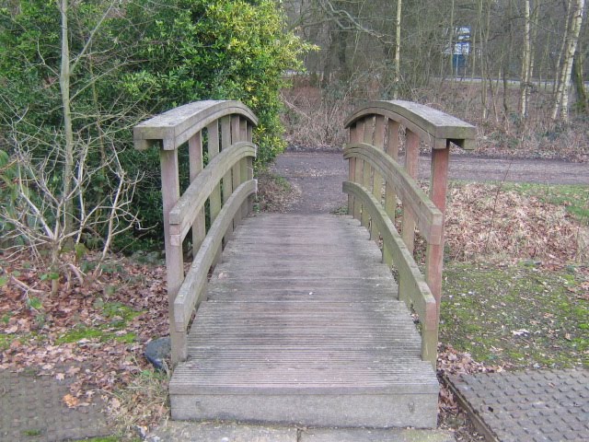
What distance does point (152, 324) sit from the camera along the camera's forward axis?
420 cm

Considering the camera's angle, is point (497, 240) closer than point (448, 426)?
No

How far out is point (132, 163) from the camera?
6.51 metres

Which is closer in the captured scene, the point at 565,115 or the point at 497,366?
the point at 497,366

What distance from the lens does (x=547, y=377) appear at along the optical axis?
3.60 m

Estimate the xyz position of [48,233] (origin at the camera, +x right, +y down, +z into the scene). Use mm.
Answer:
(-1878, 95, 4562)

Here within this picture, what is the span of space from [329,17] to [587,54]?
28.0 ft

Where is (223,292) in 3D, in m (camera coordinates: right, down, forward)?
(-0.50, 0.50, 4.19)

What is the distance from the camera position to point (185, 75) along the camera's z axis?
21.4 ft

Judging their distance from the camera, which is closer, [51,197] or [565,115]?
[51,197]

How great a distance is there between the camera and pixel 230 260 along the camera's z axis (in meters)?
4.92

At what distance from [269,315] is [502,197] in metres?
5.87

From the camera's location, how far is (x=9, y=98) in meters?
6.12

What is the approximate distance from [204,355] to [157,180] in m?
3.85

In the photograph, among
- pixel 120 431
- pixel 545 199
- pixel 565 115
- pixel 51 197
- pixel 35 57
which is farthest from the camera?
pixel 565 115

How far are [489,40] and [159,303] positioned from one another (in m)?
15.1

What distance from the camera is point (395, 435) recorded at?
2.96 meters

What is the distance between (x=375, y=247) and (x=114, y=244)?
120 inches

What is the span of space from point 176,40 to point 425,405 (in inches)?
188

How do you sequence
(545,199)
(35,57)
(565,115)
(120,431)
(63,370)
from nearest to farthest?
1. (120,431)
2. (63,370)
3. (35,57)
4. (545,199)
5. (565,115)

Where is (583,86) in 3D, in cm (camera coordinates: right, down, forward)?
(843, -393, 1742)

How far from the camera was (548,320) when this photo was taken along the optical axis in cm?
451

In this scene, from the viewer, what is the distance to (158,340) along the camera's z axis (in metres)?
3.71
